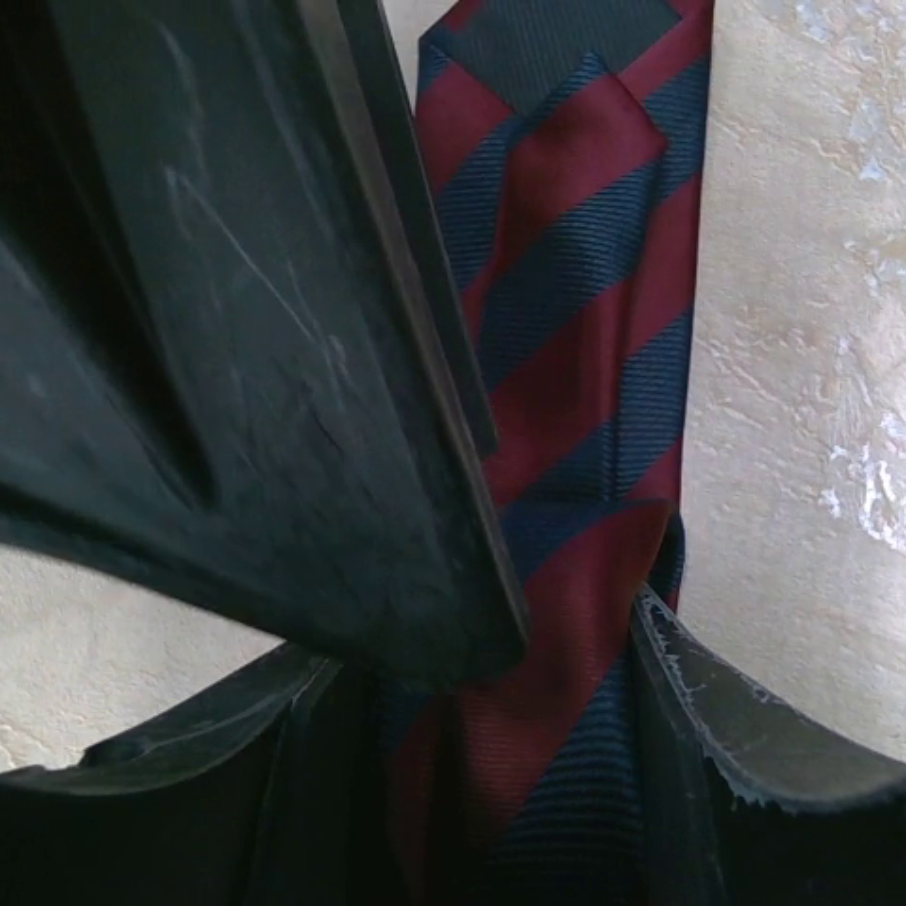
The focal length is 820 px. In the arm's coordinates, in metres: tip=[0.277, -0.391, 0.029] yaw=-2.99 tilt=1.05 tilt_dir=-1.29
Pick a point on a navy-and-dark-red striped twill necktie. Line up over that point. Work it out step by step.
Navy-and-dark-red striped twill necktie: at (559, 80)
Going straight down, the gripper lands at: (510, 590)
Gap right in the picture ≈ 0.007 m
Gap up in the picture ≈ 0.110 m
Picture right, in the arm's axes = (cos(yaw), sin(yaw)) = (cos(-2.99), sin(-2.99)) = (-0.989, -0.151)
Picture up, in the arm's axes = (-sin(yaw), cos(yaw)) = (0.151, -0.989)
Move = gap right × picture right + gap up × picture up = 0.007 × (-0.989, -0.151) + 0.110 × (0.151, -0.989) = (0.010, -0.110) m
New position = tip + move = (0.277, -0.391) + (0.010, -0.110) = (0.287, -0.501) m
Distance to move = √(0.010² + (-0.110)²) = 0.110 m
Already lined up (within 0.02 m)? 0.110 ≥ 0.02, so no
